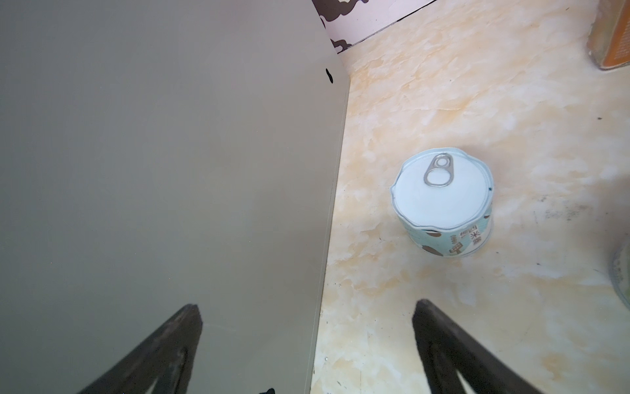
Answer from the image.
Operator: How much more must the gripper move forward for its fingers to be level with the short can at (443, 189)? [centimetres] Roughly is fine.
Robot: 10 cm
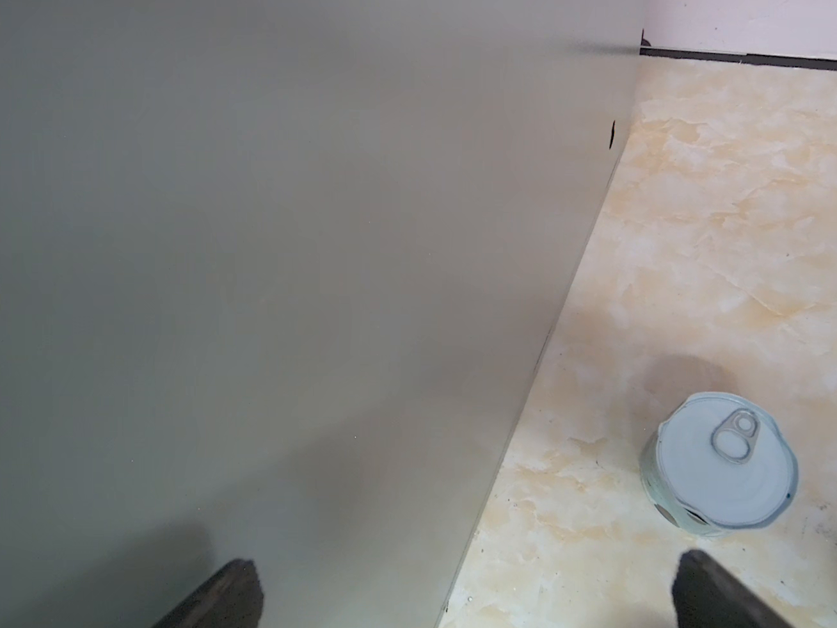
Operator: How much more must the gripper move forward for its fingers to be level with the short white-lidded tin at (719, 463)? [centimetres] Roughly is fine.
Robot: 13 cm
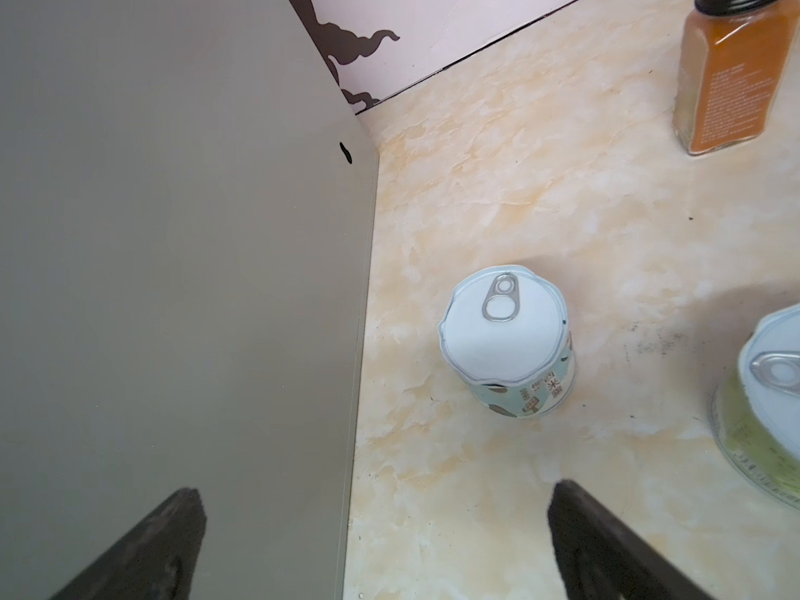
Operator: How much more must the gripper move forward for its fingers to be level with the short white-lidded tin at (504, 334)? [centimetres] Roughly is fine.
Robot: 12 cm
